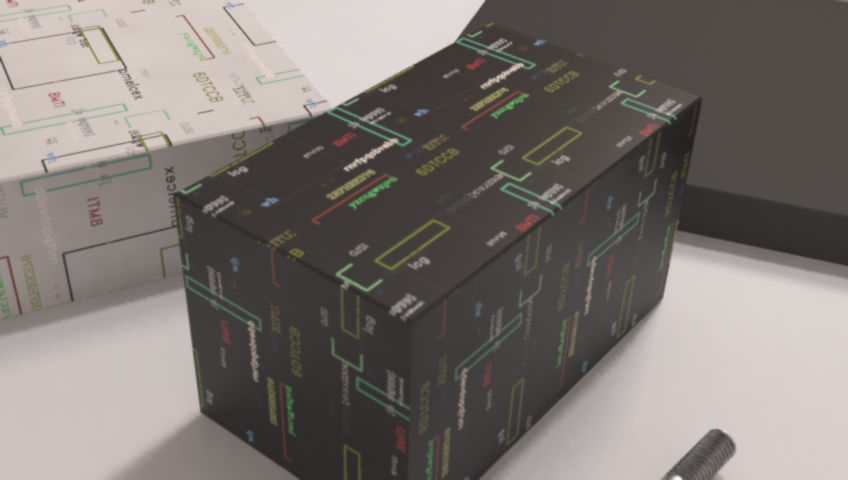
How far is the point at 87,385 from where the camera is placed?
13.70 inches

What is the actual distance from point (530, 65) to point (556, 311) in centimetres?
8.6

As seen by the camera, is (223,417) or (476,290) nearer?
(476,290)

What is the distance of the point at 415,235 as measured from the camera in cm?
27.9

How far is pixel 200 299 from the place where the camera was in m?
0.308

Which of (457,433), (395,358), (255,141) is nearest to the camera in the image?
(395,358)

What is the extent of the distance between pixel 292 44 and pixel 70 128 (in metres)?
0.192

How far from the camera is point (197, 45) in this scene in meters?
0.423

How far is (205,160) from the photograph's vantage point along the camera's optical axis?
37.4 cm

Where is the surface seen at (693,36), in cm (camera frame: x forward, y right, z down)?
(51.6, 12.5, -9.4)

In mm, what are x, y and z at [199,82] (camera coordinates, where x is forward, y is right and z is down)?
(399, -81, -57)

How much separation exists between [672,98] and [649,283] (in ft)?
0.215

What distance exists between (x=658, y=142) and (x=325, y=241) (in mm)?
111

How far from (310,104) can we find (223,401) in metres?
0.115

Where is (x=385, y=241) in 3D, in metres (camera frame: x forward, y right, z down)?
(0.277, -0.010, 0.000)

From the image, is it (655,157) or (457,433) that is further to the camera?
(655,157)

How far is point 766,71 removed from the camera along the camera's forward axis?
489 millimetres

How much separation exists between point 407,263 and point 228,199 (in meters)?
0.054

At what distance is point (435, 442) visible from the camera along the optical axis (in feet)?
0.941

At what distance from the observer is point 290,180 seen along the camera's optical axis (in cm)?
29.8

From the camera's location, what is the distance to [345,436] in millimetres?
292

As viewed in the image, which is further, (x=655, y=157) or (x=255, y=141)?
(x=255, y=141)

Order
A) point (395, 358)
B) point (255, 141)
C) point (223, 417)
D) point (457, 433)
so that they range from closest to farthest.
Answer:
point (395, 358), point (457, 433), point (223, 417), point (255, 141)
